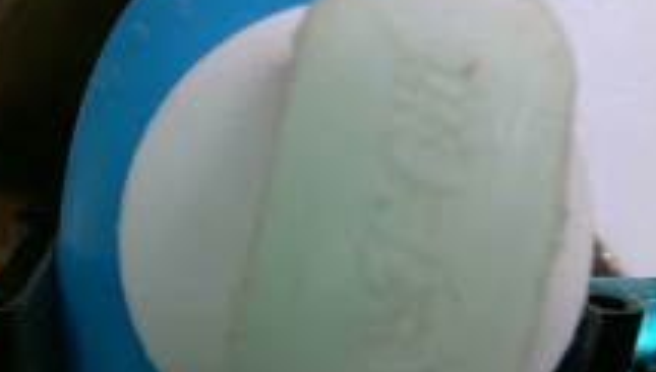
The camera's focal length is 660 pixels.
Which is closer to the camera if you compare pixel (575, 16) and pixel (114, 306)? pixel (114, 306)
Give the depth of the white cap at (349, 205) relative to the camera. approx. 6.1 centimetres
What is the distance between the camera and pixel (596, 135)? approx. 31.4 centimetres
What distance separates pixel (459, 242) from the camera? approx. 6.3 centimetres
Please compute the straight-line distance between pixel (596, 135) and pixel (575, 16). approx. 5.2 centimetres
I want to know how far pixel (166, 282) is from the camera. approx. 6.6 centimetres
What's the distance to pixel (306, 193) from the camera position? approx. 6.0 centimetres
